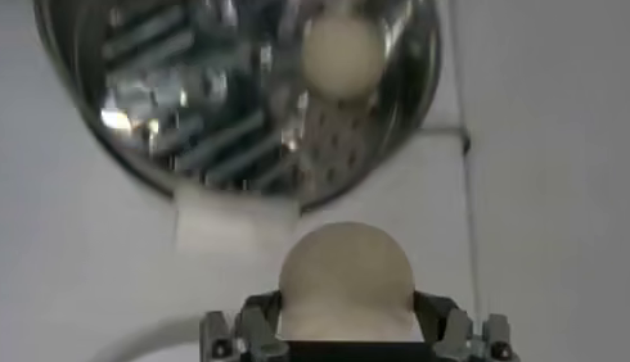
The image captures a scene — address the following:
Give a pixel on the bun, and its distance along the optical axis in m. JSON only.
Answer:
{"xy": [346, 276], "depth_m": 0.222}

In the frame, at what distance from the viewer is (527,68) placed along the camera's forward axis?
0.499 m

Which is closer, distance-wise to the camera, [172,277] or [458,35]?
[172,277]

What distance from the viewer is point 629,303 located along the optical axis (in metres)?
0.340

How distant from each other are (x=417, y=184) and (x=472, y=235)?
3.99 inches

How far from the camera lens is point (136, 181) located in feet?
1.588

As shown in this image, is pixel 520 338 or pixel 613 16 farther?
pixel 520 338

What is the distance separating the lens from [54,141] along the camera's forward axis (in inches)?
18.76

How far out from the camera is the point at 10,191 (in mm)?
451

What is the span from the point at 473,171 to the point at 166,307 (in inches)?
16.70

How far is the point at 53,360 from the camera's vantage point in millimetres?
413

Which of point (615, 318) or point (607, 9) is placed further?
point (607, 9)

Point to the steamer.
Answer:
[169, 105]

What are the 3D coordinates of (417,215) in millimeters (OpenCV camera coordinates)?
(138, 46, 561)

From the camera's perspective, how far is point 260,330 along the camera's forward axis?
0.534 ft

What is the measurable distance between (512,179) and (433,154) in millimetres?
124

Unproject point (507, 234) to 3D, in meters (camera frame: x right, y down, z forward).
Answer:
(0.231, 0.064, 0.495)

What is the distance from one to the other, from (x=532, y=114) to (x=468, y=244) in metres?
0.189

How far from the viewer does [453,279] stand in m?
0.547
